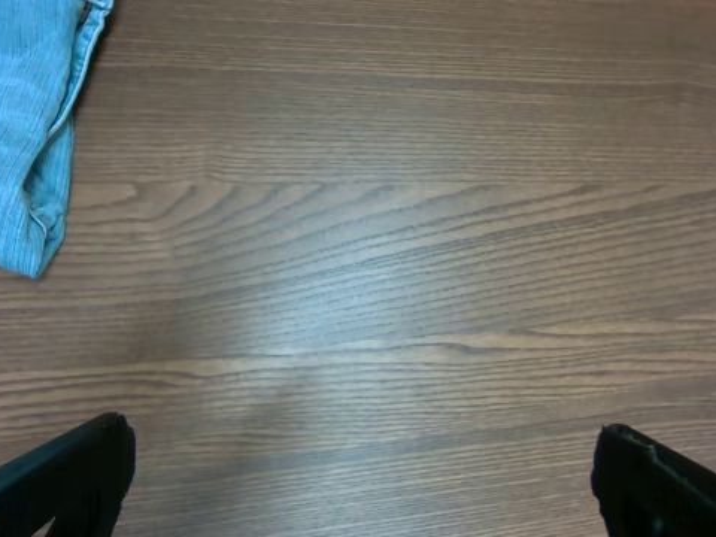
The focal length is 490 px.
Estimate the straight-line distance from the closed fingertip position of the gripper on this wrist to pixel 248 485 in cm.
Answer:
26.6

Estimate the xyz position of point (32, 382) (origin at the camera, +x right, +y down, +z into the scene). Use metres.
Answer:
(-0.206, 0.072, 0.308)

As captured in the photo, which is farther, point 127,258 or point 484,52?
point 484,52

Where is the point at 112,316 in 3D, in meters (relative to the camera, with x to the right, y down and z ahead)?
(-0.163, 0.032, 0.323)

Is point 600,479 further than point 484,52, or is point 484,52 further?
point 484,52

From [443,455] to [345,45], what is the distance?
32.8 centimetres

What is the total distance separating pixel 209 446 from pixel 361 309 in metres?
0.139

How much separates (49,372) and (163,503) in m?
0.111

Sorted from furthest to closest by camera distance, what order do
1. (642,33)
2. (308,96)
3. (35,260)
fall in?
1. (642,33)
2. (308,96)
3. (35,260)

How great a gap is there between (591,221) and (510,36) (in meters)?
0.179

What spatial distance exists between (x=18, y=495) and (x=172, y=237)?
0.290m

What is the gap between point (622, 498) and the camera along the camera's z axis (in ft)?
0.277

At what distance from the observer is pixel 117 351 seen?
0.320 m

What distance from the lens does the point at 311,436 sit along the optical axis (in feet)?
1.108

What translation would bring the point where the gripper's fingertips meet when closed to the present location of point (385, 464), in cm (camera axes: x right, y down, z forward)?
(1.9, 10.6, 25.0)

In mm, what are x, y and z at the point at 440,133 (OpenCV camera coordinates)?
(68, -111, 396)

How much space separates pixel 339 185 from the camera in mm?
371

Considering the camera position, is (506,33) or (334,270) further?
(506,33)

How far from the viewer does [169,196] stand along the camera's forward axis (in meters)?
0.343

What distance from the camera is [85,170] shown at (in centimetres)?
33.4

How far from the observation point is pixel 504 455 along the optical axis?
36.4cm

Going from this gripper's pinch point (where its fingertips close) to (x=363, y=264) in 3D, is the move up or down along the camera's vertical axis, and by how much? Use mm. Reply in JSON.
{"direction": "up", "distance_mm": 37}

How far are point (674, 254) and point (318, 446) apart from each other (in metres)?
0.353

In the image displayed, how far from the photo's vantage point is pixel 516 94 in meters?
0.418

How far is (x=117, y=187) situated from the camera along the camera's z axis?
0.336 meters

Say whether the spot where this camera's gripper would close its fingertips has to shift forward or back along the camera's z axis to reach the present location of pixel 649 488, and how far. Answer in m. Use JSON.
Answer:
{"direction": "back", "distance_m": 0.019}

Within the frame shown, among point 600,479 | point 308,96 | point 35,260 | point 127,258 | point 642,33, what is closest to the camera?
point 600,479
